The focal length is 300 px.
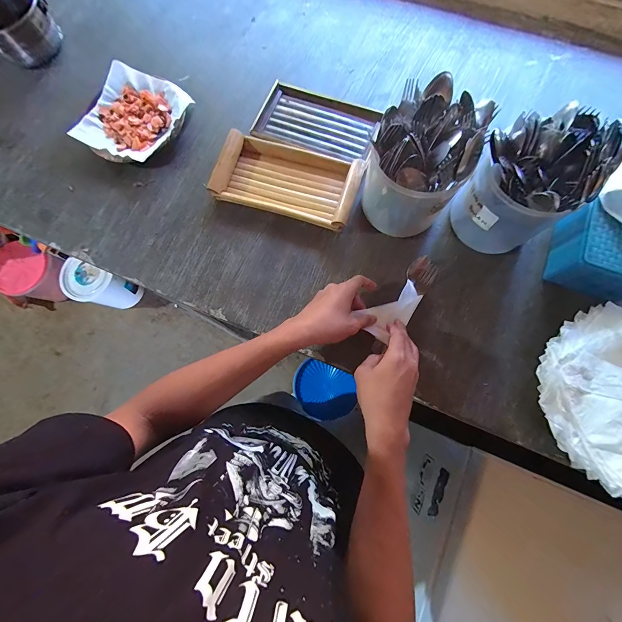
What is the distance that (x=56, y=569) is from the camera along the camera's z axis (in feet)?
0.56

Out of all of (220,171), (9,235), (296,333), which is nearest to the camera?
(296,333)

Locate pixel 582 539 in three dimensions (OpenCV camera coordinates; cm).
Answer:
(44.0, 37.0, 48.7)

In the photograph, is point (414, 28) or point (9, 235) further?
point (9, 235)

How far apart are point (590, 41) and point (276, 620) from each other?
1.02m

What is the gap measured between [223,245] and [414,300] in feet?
1.12

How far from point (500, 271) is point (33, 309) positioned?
6.611 feet

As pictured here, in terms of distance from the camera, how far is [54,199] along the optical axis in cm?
56.4

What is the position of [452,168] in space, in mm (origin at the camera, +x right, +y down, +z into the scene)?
(177, -179, 376)

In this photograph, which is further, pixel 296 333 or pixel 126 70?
pixel 126 70

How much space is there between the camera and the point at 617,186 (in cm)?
41.8

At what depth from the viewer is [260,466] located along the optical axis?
0.34 m

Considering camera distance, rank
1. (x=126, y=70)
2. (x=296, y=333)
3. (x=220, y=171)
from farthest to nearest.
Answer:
(x=126, y=70)
(x=220, y=171)
(x=296, y=333)

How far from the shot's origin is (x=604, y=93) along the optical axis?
1.824 feet

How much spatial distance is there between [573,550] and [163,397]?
2.206 ft

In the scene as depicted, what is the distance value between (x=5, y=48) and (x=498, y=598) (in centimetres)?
133.9

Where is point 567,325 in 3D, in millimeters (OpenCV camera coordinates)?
(373, 21, 437)

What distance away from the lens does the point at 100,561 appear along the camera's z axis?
0.583ft

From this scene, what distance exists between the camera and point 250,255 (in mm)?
524

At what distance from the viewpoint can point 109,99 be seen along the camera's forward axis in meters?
0.59

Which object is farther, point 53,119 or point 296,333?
point 53,119

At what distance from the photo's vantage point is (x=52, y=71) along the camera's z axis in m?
0.65

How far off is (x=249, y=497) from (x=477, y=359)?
1.246ft
